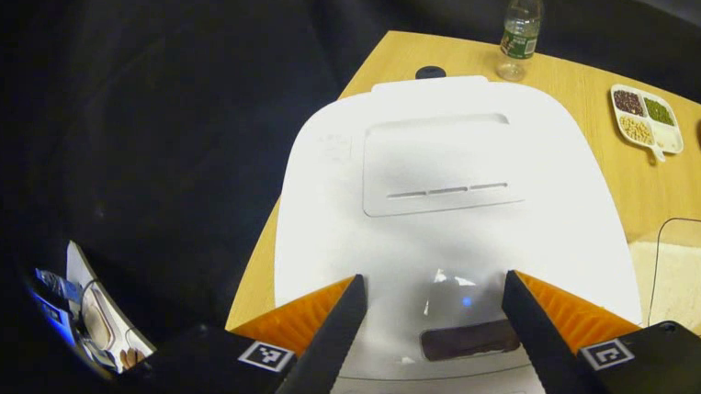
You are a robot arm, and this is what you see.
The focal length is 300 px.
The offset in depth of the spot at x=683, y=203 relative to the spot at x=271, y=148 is -22.8 inches.
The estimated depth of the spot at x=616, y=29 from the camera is 11.8 inches.
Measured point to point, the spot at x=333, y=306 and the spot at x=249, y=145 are 27.0 inches apart.
